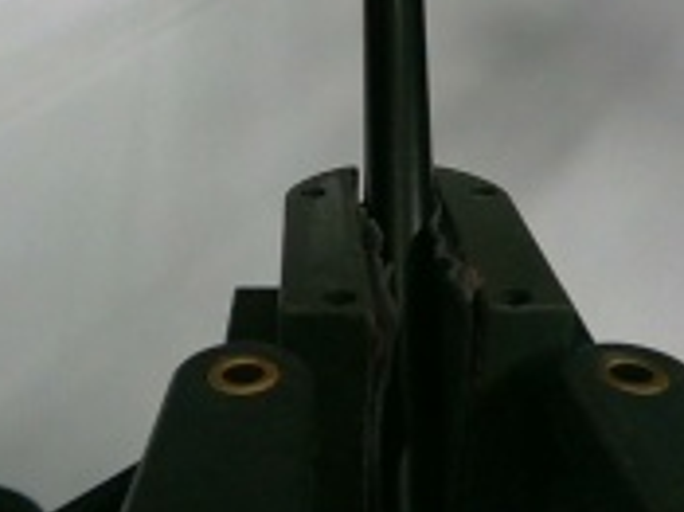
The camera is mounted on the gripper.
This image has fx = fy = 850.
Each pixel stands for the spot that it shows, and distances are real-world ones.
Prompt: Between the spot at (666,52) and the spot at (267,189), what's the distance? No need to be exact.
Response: Approximately 17 cm.

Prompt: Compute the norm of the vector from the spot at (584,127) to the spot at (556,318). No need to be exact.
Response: About 22 cm, straight-line.

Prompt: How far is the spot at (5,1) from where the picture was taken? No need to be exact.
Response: Looks like 24 cm.

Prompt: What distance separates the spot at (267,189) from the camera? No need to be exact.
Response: 23 cm from the camera.

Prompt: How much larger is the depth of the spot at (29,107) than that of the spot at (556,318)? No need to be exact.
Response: The spot at (29,107) is 14 cm farther back.

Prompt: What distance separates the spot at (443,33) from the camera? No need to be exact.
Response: Approximately 28 cm.

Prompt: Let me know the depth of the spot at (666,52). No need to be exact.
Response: It's 31 cm away.

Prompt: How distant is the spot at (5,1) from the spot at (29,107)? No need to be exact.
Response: 4 cm

